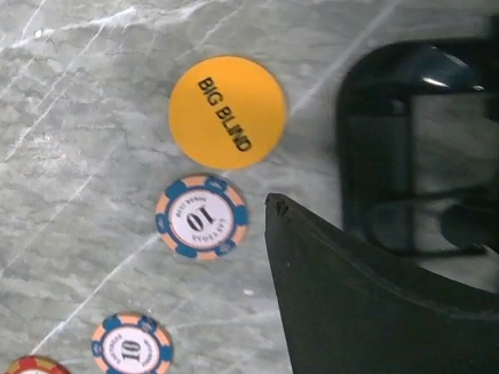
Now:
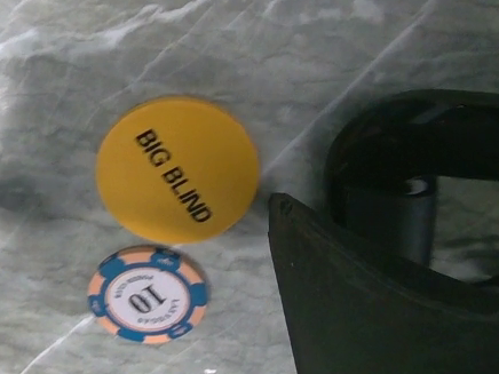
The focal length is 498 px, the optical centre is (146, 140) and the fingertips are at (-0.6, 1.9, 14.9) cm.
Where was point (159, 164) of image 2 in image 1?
[214, 104]
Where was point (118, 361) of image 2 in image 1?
[174, 280]
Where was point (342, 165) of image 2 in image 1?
[344, 99]
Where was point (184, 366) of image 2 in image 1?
[227, 286]
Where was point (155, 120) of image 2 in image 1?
[212, 72]
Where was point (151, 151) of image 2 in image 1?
[209, 94]
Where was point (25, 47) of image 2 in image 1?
[126, 19]
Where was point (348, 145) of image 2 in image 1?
[348, 84]
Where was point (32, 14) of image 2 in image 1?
out of view
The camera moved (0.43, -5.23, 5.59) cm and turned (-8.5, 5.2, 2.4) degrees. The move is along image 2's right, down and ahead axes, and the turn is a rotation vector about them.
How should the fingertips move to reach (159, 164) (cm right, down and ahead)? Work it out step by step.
In image 1: (214, 104)
Lens distortion: small
With the camera's turn undone = (214, 104) rotated by (8.5, -5.2, -2.4) degrees = (166, 27)
Parallax in y = 27 − 164 = -137 px
Pixels from centre = 27 − 140 = -113 px
Depth = (focal length × move down − pixels from centre × move ahead) ÷ parallax = (498 × (-5.23) − (-113) × 5.59) ÷ (-137) = (-2604.54 − (-631.67)) ÷ (-137) = -1972.87 ÷ (-137) = 14.4 cm
Right of the camera = (x − centre x) × depth ÷ focal length = (159 − 146) × 14.4 ÷ 498 = 0.4 cm
Down from the camera = (y − centre y) × depth ÷ focal length = (164 − 140) × 14.4 ÷ 498 = 0.7 cm
From the fingertips = (right, down, depth) − fingertips = (0.4, 0.7, 14.4) − (-0.6, 1.9, 14.9) = (1.0, -1.2, -0.5) cm
If I closed now, would that point be between the fingertips? maybe
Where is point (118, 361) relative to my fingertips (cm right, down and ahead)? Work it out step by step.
In image 1: (174, 280)
Lens distortion: small
With the camera's turn undone = (174, 280) rotated by (8.5, -5.2, -2.4) degrees = (133, 202)
Parallax in y = 202 − 361 = -159 px
Pixels from centre = 202 − 140 = 62 px
Depth = (focal length × move down − pixels from centre × move ahead) ÷ parallax = (498 × (-5.23) − 62 × 5.59) ÷ (-159) = (-2604.54 − 346.58) ÷ (-159) = -2951.12 ÷ (-159) = 18.6 cm
Right of the camera = (x − centre x) × depth ÷ focal length = (118 − 146) × 18.6 ÷ 498 = -1.0 cm
Down from the camera = (y − centre y) × depth ÷ focal length = (361 − 140) × 18.6 ÷ 498 = 8.3 cm
From the fingertips = (right, down, depth) − fingertips = (-1.0, 8.3, 18.6) − (-0.6, 1.9, 14.9) = (-0.4, 6.4, 3.7) cm
If I closed now, would that point be between the fingertips? no
